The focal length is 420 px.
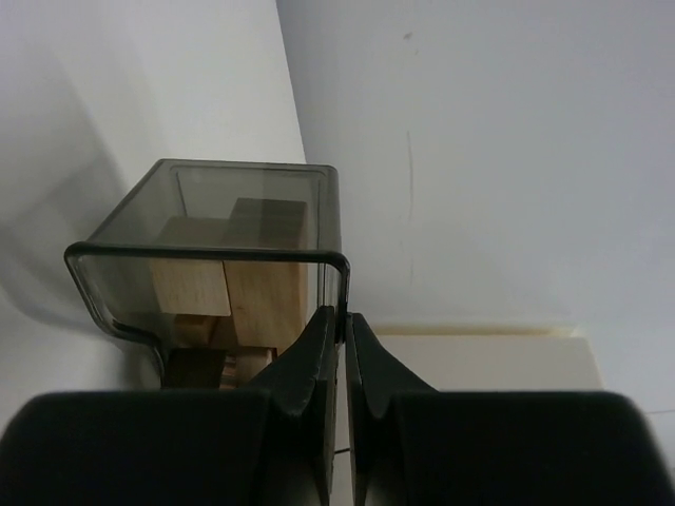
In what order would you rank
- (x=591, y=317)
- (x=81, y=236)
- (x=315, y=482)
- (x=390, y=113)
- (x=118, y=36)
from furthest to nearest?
(x=591, y=317) → (x=390, y=113) → (x=118, y=36) → (x=81, y=236) → (x=315, y=482)

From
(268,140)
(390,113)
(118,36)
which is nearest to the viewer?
(118,36)

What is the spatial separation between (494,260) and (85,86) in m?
0.736

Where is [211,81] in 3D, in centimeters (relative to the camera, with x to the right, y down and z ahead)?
(-8.5, -11.2, 26.2)

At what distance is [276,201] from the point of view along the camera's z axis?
0.151 meters

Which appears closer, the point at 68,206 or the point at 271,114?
the point at 68,206

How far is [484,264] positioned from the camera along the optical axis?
2.588 ft

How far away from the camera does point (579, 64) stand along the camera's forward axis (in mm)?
505

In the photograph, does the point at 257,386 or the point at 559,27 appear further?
the point at 559,27

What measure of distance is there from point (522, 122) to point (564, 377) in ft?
1.856

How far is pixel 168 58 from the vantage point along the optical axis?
0.695 feet

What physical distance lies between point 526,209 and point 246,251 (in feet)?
2.147

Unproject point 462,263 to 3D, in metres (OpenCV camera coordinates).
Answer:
(0.224, 0.009, 0.792)

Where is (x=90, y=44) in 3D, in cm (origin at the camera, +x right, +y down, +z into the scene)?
(-9.7, -8.2, 15.7)

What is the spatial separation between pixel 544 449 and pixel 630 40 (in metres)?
0.613

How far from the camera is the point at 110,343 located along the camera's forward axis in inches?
6.54

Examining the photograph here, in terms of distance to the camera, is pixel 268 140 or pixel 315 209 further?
pixel 268 140

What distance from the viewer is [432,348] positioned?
3.061ft

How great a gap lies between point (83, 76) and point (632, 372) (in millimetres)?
1221

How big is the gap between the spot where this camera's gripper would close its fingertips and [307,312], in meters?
0.013

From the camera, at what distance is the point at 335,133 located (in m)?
0.602

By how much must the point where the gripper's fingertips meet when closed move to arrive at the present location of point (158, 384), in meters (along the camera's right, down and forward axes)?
(-0.087, 0.039, 0.050)

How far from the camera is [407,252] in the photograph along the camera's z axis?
0.784 meters

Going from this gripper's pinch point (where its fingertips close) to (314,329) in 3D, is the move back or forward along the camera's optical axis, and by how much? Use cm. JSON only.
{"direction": "back", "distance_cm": 3.3}

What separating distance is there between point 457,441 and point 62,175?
0.160 m

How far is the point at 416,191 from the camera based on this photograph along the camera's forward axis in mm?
674

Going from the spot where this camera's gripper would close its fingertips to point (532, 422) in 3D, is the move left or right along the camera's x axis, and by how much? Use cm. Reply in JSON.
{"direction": "right", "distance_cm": 1.7}
